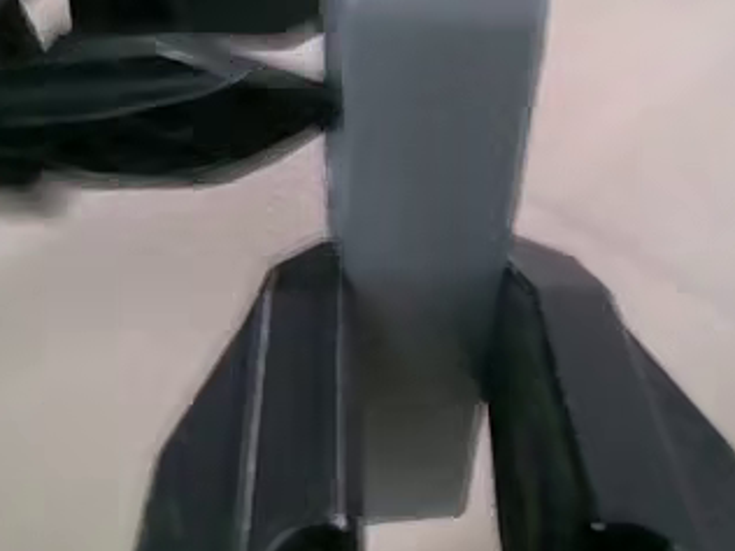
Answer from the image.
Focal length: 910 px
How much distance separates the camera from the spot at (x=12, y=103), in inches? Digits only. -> 5.8
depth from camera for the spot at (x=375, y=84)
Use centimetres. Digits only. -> 7.3
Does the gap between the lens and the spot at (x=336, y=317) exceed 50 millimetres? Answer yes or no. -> yes
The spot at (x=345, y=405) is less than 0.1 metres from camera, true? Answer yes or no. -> yes
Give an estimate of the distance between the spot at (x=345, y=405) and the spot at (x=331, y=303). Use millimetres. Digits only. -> 14
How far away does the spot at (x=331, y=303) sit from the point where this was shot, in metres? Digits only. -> 0.081
